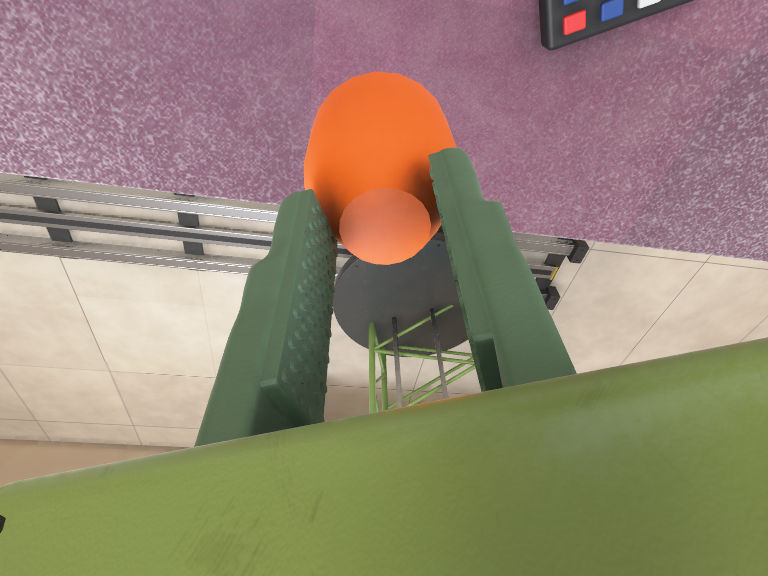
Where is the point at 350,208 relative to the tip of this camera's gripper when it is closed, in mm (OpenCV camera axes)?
(-8, 12, -16)

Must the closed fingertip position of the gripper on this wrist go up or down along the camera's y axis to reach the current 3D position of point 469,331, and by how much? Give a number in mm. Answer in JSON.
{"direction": "down", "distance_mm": 42}

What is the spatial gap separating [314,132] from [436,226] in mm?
53

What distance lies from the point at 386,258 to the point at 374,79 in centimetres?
6.5

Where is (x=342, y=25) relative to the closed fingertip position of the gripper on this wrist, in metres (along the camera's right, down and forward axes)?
(-0.034, -0.190, 0.226)

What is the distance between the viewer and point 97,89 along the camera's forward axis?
1.300ft

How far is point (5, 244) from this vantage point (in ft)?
4.483

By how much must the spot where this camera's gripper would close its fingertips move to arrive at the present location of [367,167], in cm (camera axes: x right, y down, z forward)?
(-0.3, 0.0, -1.7)

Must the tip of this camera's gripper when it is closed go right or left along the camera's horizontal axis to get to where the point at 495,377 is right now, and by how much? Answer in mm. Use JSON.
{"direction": "right", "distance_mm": 22}

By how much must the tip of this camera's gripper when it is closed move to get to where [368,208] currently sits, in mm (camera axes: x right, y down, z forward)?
(-3, 12, -17)

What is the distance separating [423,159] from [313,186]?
0.038 metres

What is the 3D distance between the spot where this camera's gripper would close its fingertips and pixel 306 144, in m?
0.325

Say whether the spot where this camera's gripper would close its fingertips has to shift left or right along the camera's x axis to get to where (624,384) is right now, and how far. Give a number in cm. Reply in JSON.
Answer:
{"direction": "right", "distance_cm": 2.7}

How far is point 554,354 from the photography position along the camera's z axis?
64 millimetres

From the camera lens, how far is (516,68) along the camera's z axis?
15.57 inches

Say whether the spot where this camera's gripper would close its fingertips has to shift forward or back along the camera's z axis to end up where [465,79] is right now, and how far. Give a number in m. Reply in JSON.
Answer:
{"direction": "forward", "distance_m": 0.258}

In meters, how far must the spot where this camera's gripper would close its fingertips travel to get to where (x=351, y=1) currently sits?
0.296

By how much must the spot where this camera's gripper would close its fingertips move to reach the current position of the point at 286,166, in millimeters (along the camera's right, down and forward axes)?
(-101, -93, 311)

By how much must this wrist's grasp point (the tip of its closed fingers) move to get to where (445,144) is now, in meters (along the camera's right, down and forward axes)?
(0.022, -0.012, -0.003)

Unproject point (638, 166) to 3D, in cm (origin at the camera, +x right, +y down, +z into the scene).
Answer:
(27.5, -13.1, 46.5)
